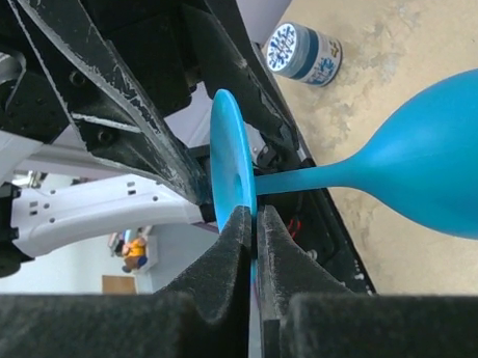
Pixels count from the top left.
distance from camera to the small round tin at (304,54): 524 millimeters
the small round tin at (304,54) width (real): 62 millimeters
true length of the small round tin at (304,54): 92 millimeters
